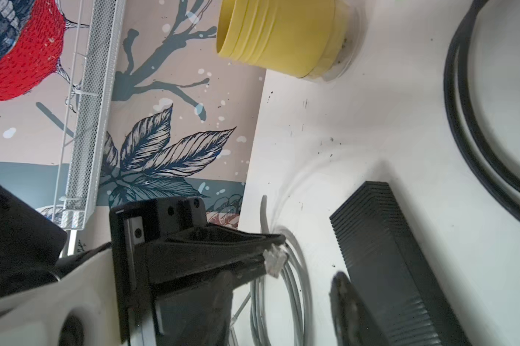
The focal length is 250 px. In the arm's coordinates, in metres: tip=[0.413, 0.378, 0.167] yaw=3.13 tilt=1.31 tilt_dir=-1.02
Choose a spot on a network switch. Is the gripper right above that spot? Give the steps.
Network switch: pixel (380, 269)
Spot straight below the gripper: (494, 282)
Error right in the image ≈ -0.066 m
Error up in the image ≈ 0.009 m
Image right, in the arm's axes = (cos(yaw), sin(yaw)) = (cos(3.13), sin(3.13)) = (-1.000, 0.012)
Image up, in the arm's axes = (-sin(yaw), cos(yaw)) = (-0.012, -1.000)
Move = error right × image right + error up × image up = -0.066 × (-1.000, 0.012) + 0.009 × (-0.012, -1.000) = (0.066, -0.010) m
Target = tip + move = (0.413, 0.378) + (0.066, -0.010) = (0.479, 0.368) m
Distance to move = √(0.066² + (-0.010)²) = 0.067 m
Lined up (within 0.02 m)? 0.067 ≥ 0.02, so no
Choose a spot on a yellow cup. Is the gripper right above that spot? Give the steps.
Yellow cup: pixel (273, 12)
Spot straight below the gripper: (494, 282)
Error right in the image ≈ -0.055 m
Error up in the image ≈ 0.229 m
Image right, in the arm's axes = (cos(yaw), sin(yaw)) = (cos(3.13), sin(3.13)) = (-1.000, 0.012)
Image up, in the arm's axes = (-sin(yaw), cos(yaw)) = (-0.012, -1.000)
Move = error right × image right + error up × image up = -0.055 × (-1.000, 0.012) + 0.229 × (-0.012, -1.000) = (0.052, -0.230) m
Target = tip + move = (0.413, 0.378) + (0.052, -0.230) = (0.465, 0.148) m
Distance to move = √(0.052² + (-0.230)²) = 0.236 m
Lined up (within 0.02 m)? 0.236 ≥ 0.02, so no
